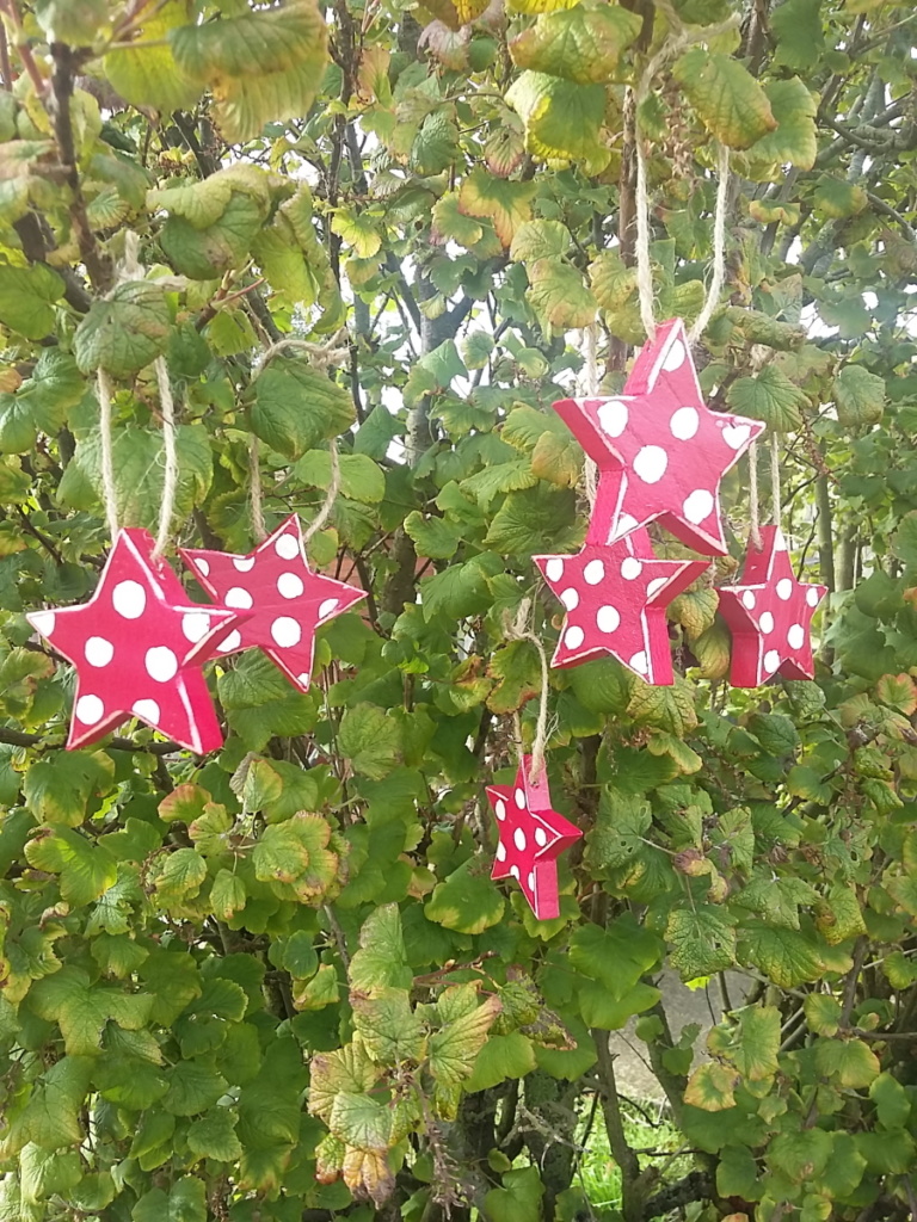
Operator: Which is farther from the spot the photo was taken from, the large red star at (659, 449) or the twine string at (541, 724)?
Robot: The twine string is the farther one.
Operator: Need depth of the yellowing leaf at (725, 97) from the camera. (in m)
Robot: Looks like 0.537 m.
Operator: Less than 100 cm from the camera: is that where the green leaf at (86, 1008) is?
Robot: yep
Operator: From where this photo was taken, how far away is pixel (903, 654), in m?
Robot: Approximately 0.959 m.
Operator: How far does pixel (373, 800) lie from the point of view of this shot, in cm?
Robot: I'd estimate 78.6 cm.
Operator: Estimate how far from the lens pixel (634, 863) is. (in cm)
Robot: Depth: 74.3 cm.
